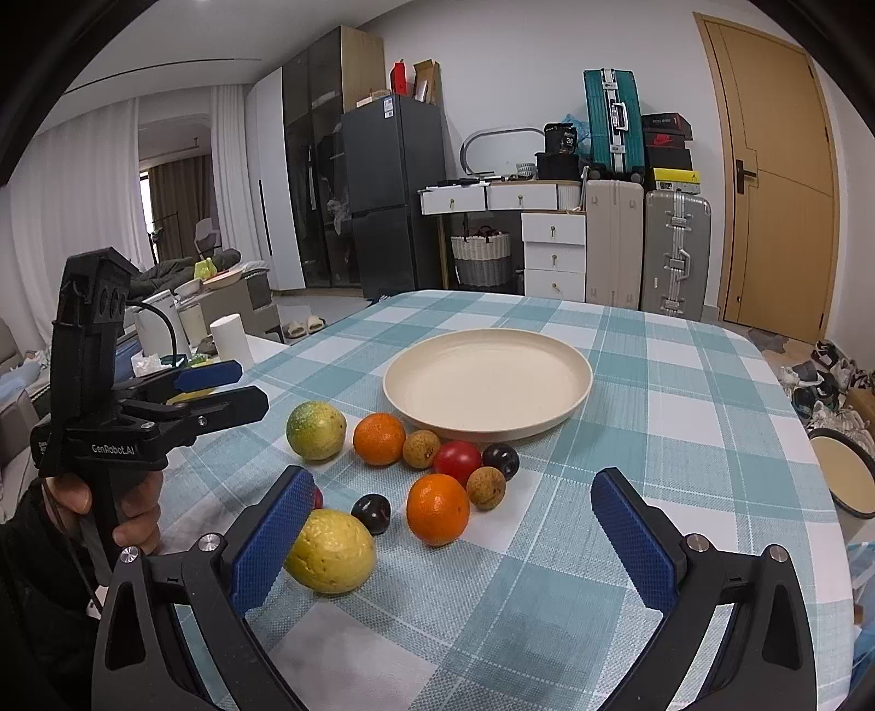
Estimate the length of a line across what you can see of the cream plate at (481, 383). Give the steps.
True span ≈ 20.8 cm
Edges: (384, 389), (591, 381)
Span in pixels = √((591 - 384)² + (389 - 381)²) = 207 px
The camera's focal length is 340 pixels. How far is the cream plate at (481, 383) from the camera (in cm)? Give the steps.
Depth = focal length · true span / span in pixels = 340 · 20.8 / 207 = 34.2 cm
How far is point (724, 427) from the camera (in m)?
0.259
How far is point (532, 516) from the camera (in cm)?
21.5
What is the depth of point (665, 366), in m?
0.373
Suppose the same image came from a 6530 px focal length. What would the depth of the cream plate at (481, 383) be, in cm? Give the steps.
Depth = focal length · true span / span in pixels = 6530 · 20.8 / 207 = 656.2 cm
